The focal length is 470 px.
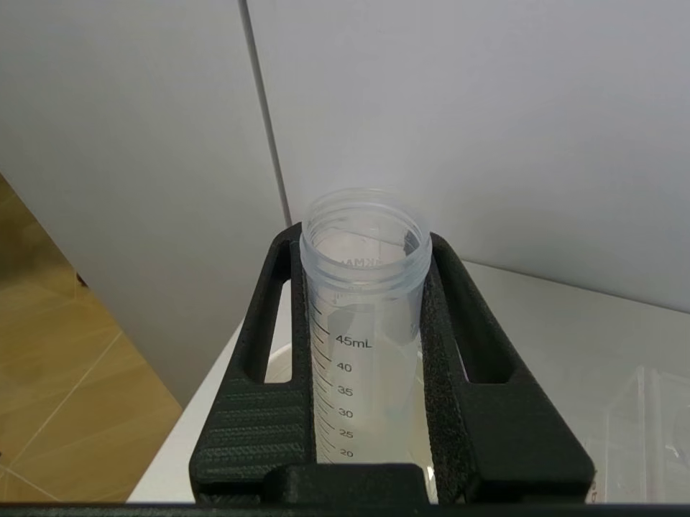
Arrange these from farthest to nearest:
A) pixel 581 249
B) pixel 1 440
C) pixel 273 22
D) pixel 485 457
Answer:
pixel 1 440
pixel 581 249
pixel 273 22
pixel 485 457

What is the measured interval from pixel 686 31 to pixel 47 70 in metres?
0.43

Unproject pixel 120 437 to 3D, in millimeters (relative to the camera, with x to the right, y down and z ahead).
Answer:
(-537, 429, 1077)

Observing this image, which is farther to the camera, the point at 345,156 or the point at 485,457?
the point at 345,156

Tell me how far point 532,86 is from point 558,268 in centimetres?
12.2

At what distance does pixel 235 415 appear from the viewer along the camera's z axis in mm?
73

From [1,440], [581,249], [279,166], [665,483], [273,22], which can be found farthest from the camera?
[1,440]

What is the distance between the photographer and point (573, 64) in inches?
8.07

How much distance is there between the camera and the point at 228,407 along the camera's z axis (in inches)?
2.95

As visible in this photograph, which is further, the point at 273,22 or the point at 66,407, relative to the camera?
the point at 66,407

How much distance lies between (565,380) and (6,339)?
154.6cm

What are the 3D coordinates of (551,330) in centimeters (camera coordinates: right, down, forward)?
(11.9, 4.2, 27.5)

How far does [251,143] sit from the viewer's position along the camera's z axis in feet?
1.06

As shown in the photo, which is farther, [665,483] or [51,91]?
[51,91]

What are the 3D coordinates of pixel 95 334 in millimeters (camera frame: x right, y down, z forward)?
(-718, 218, 1289)

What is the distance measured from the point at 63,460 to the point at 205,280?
2.770ft

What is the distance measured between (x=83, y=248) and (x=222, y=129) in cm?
44.2

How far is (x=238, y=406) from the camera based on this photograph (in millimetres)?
75

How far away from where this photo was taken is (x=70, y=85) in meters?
0.38

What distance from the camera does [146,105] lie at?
34.8cm

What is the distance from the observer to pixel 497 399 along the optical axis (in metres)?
0.08

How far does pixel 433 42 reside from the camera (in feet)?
0.72

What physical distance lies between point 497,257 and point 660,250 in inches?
3.41
